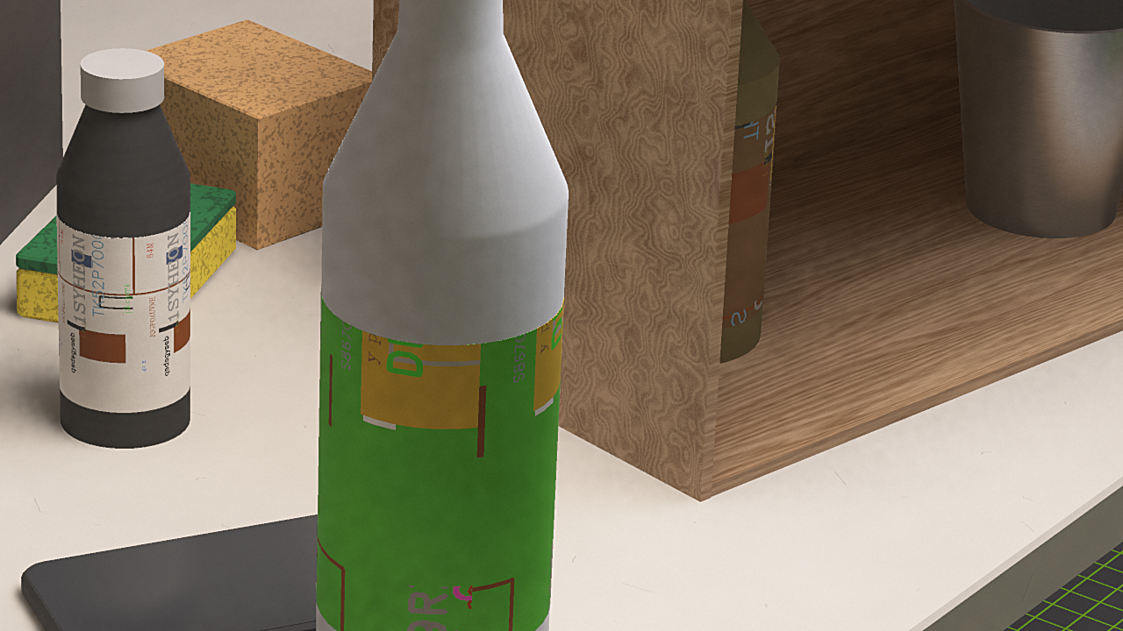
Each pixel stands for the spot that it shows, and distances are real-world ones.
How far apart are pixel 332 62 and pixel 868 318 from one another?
0.257m

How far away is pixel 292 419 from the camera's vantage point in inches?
57.38

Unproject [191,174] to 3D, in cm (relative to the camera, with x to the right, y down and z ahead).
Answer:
(-15.4, -5.9, 161.1)

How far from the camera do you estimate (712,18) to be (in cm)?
133.7

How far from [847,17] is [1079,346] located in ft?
0.687

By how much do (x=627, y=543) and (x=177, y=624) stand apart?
174 millimetres

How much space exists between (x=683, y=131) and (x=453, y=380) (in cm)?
21.5

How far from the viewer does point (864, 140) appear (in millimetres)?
1709

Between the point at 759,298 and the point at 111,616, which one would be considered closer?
the point at 111,616

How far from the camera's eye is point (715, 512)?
1.404m

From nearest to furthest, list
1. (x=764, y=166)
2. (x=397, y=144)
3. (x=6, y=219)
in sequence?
(x=397, y=144) < (x=764, y=166) < (x=6, y=219)

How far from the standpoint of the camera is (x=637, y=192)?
54.77 inches

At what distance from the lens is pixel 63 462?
141.9 centimetres

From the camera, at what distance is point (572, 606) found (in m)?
1.337

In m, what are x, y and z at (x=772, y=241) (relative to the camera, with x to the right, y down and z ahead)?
(0.088, -0.031, 1.611)

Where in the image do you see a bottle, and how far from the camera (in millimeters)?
(124,260), 1397 millimeters

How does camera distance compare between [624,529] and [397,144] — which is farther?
[624,529]

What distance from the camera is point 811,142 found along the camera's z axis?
1684 mm
